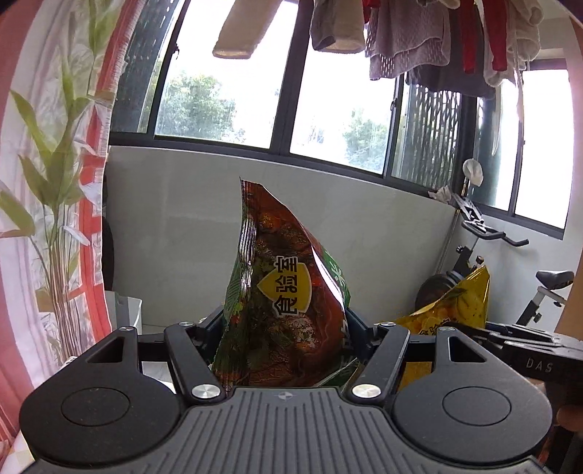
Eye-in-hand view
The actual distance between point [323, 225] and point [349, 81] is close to 0.94 meters.
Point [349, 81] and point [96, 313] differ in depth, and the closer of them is point [96, 313].
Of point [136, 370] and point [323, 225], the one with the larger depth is point [323, 225].
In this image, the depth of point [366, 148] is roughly 1.62 meters.
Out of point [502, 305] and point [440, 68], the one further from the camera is point [502, 305].
